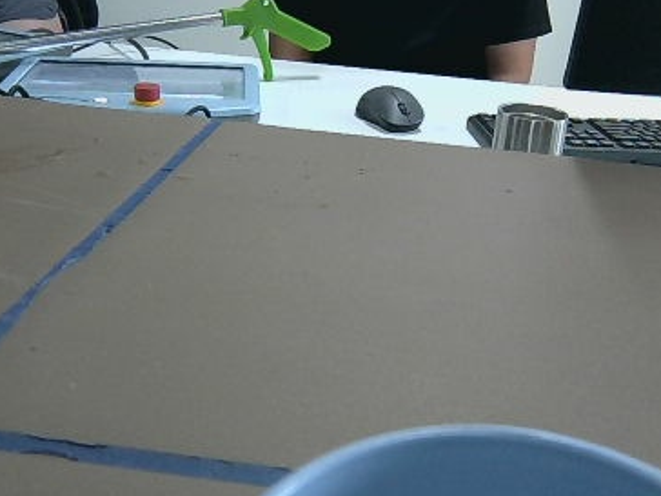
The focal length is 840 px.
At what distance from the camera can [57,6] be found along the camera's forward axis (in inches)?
63.59

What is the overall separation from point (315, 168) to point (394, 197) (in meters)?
0.068

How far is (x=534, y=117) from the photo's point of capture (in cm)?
66.3

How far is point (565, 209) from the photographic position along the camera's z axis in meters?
0.530

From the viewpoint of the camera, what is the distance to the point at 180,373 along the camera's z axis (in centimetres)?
33.9

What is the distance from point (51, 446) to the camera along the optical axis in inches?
11.59

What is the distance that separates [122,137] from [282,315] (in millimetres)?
278

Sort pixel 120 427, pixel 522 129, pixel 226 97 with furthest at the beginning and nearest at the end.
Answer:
pixel 226 97
pixel 522 129
pixel 120 427

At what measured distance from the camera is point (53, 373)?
0.335m

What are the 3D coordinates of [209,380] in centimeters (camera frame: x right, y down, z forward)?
(-4.8, 5.3, 33.6)

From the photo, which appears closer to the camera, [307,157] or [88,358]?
[88,358]

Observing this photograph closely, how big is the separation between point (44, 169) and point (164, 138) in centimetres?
9.7

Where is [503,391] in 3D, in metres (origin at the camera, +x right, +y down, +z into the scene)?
(0.071, 0.059, 0.339)

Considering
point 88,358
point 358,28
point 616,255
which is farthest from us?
point 358,28

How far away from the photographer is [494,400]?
0.333 m

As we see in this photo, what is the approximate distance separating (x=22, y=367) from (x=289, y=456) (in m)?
0.118

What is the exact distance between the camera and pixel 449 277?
1.420ft

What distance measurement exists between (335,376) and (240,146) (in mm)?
301

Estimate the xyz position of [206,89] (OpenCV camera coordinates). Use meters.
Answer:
(-0.150, -0.191, 1.026)

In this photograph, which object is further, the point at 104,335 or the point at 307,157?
the point at 307,157

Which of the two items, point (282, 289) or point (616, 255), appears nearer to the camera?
point (282, 289)

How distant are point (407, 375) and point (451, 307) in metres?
0.066

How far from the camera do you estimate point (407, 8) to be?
1.450 m
